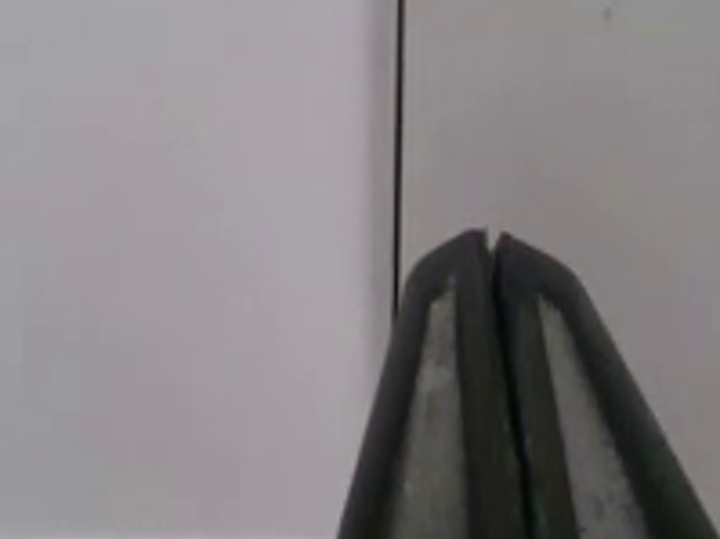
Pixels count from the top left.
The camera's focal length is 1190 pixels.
| the spot at 1,276 depth estimate | 834 mm. |
| distance camera to the spot at 161,446 | 929 mm. |
| straight-line distance the spot at 562,85 to the spot at 161,446 | 572 mm. |
| the spot at 197,110 distance from viewpoint | 756 mm. |
| the spot at 197,110 distance from the spot at 95,396 | 261 mm. |
| viewer distance to the spot at 95,396 | 898 mm. |
